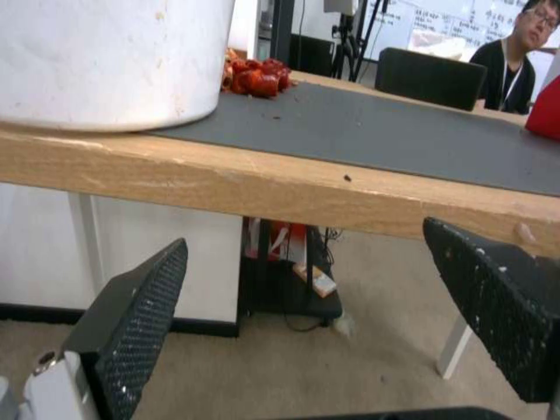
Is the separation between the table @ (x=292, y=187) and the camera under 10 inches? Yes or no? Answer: yes
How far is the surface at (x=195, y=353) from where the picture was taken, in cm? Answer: Looks like 99.2 centimetres.
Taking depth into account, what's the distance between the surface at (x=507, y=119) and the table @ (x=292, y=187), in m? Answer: Around 0.731 metres, point to point.
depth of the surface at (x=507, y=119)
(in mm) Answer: The surface at (x=507, y=119) sits about 651 millimetres away.
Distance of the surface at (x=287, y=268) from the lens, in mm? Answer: It's 1313 millimetres away.
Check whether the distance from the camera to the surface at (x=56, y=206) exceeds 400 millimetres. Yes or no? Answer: yes
